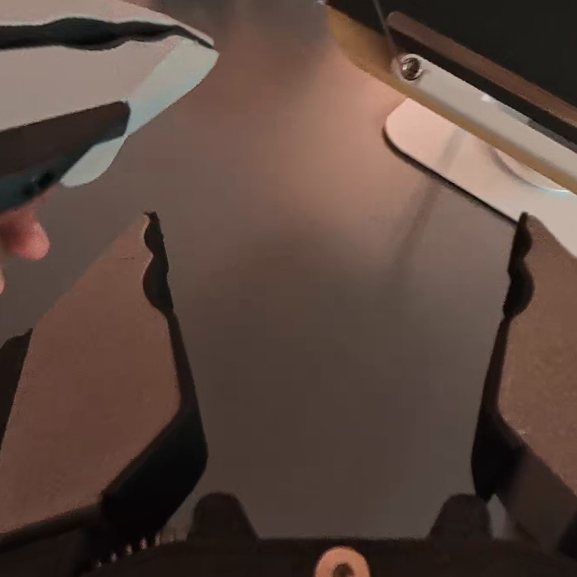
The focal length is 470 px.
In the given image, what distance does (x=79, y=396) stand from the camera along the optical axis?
0.080 metres

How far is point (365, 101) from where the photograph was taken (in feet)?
1.197

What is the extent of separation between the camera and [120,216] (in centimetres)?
27.4

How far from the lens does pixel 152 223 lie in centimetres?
12.3

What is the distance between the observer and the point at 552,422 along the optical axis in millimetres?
69

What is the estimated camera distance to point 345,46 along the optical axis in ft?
0.861

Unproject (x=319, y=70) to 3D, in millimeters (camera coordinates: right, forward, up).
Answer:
(27, 376, 182)

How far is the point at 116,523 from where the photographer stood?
0.067 meters

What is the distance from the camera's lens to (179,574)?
0.054 metres

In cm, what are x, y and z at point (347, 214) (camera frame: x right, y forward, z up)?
(4.0, 30.0, 4.9)

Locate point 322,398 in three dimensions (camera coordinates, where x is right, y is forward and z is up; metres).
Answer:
(0.018, 0.235, -0.052)

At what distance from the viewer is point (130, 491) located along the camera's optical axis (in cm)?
6.8
